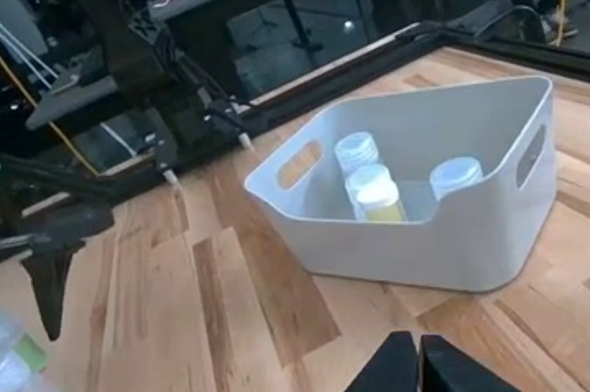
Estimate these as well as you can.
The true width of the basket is 199 millimeters.
